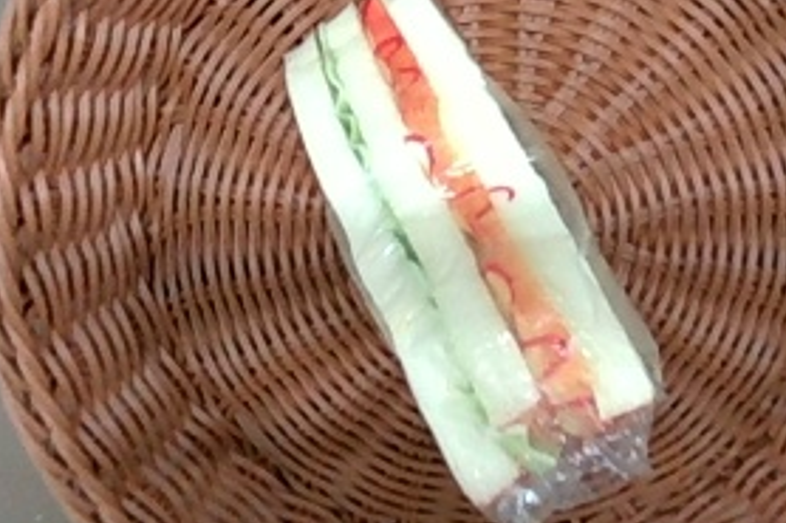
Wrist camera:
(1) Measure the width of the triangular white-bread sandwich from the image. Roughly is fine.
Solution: 5 cm
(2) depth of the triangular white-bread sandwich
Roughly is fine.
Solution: 23 cm
